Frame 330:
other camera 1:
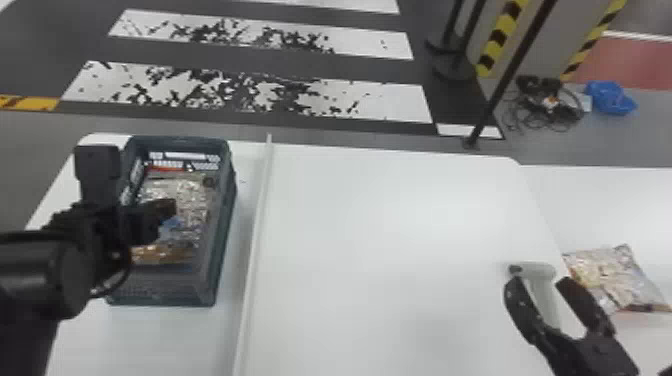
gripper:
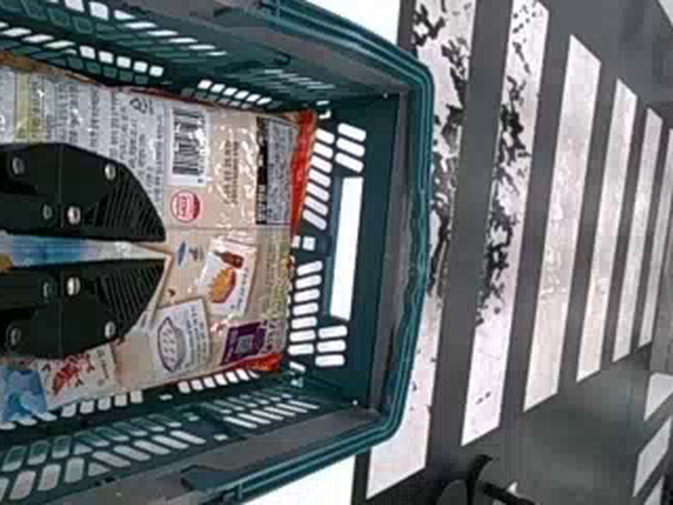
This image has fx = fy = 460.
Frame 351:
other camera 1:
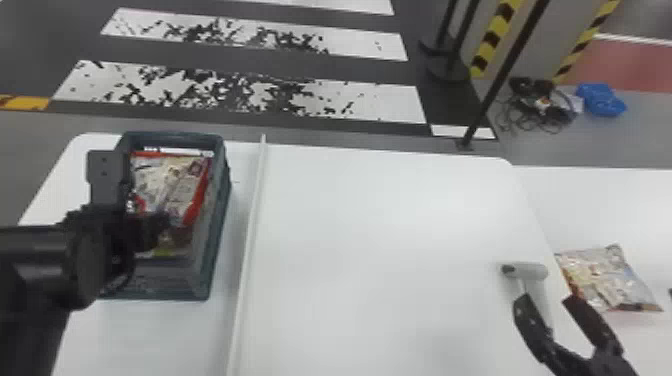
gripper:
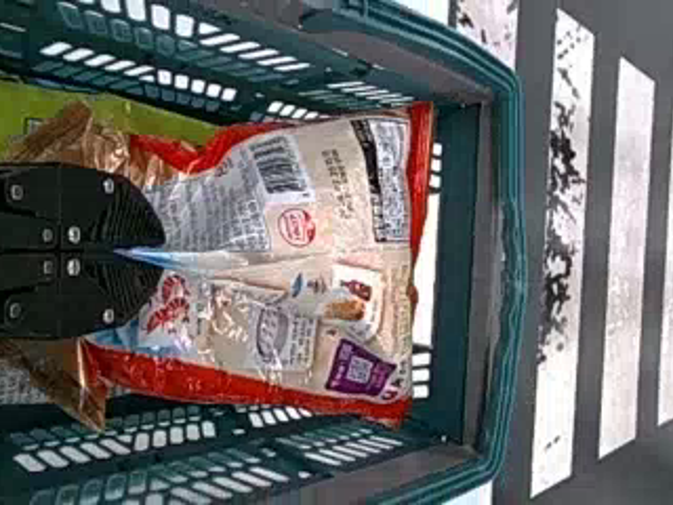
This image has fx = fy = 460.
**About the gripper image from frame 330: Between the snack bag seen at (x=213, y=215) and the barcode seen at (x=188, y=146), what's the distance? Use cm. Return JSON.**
{"value_cm": 3.7}

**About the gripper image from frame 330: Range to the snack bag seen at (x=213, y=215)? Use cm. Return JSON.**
{"value_cm": 23.5}

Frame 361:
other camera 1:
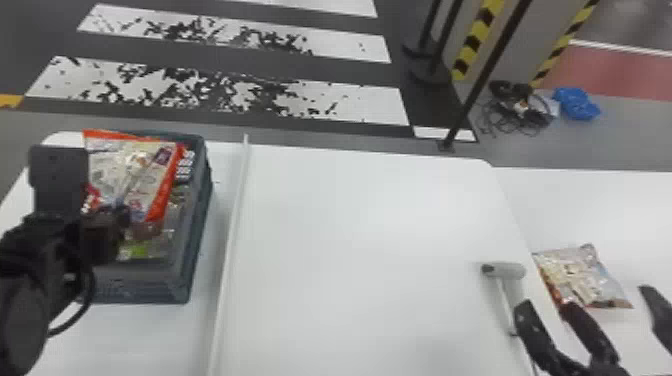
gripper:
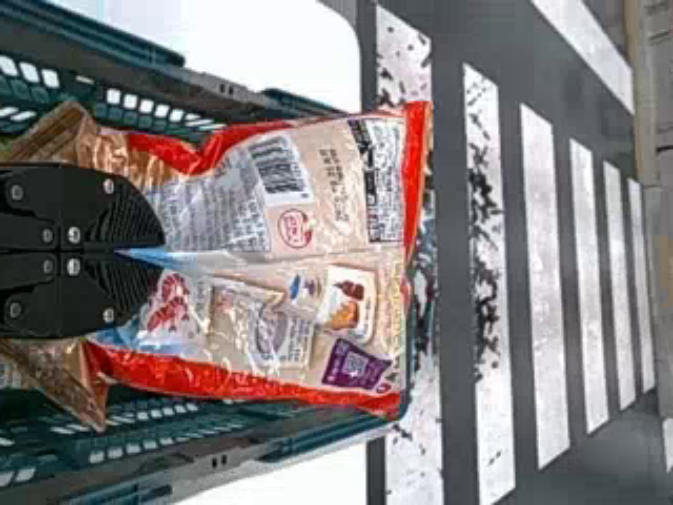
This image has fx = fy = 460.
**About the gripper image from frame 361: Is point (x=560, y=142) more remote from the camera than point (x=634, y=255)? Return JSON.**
{"value": false}

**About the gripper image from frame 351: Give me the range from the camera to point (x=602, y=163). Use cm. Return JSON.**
{"value_cm": 251.3}

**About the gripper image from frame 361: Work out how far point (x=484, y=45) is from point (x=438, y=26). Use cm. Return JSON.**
{"value_cm": 50.7}

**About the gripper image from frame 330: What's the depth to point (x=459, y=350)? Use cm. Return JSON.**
{"value_cm": 221.2}

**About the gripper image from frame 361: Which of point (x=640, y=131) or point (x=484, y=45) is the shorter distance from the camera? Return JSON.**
{"value": "point (x=484, y=45)"}

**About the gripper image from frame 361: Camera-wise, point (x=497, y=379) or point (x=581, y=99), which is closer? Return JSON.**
{"value": "point (x=497, y=379)"}

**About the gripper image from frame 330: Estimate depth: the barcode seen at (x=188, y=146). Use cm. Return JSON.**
{"value_cm": 22.1}

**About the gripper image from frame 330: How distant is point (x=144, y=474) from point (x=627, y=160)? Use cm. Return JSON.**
{"value_cm": 440.0}

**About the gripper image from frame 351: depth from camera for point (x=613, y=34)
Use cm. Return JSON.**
{"value_cm": 253.7}

